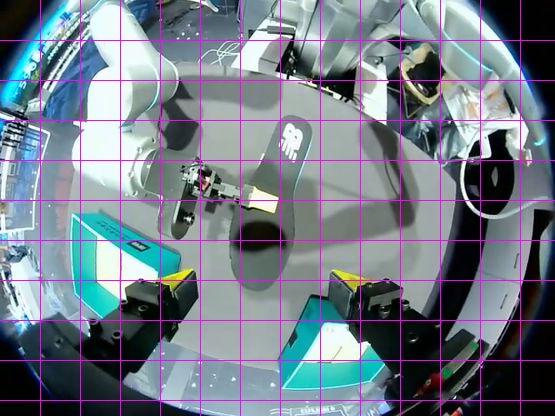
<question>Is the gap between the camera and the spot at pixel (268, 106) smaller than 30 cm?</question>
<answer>nope</answer>
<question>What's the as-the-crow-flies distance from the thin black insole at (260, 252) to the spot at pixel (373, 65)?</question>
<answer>124.5 cm</answer>
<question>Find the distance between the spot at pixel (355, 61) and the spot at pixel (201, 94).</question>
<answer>70.6 cm</answer>
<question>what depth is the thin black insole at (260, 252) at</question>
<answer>24.1 cm</answer>
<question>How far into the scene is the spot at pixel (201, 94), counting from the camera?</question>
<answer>46.5 cm</answer>
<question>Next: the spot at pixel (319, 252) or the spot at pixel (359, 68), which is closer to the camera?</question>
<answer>the spot at pixel (319, 252)</answer>
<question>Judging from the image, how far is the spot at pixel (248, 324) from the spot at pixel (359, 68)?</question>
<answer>131.3 cm</answer>
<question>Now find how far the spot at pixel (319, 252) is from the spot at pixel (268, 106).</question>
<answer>45.0 cm</answer>
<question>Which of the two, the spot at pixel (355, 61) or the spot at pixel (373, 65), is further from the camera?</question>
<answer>the spot at pixel (373, 65)</answer>
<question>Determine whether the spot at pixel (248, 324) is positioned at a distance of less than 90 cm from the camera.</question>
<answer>yep</answer>
